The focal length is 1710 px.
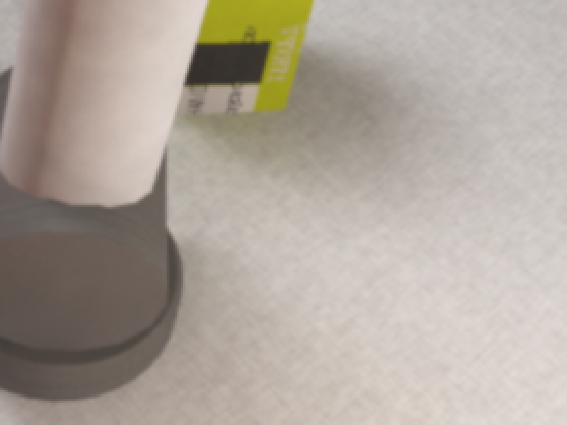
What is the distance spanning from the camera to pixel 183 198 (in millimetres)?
1053

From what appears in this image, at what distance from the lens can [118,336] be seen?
36.12 inches

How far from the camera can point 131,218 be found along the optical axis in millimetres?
865

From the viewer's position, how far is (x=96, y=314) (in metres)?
0.90

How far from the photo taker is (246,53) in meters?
1.06

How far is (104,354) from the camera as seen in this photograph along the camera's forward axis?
93.2 cm

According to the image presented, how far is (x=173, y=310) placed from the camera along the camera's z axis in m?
0.96

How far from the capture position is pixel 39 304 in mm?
890
